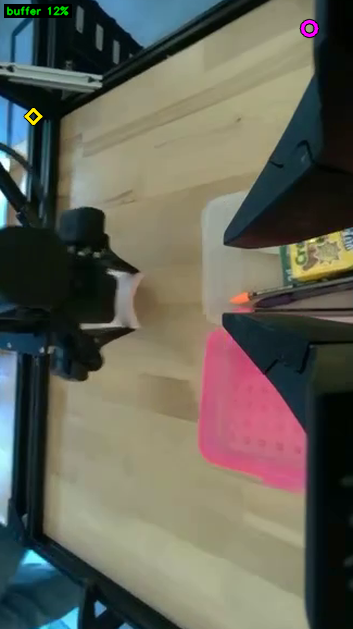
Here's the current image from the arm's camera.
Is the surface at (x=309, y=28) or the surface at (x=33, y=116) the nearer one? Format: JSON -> {"value": "surface at (x=309, y=28)"}
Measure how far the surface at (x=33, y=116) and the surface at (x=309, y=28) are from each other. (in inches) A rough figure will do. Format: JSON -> {"value_in": 19}
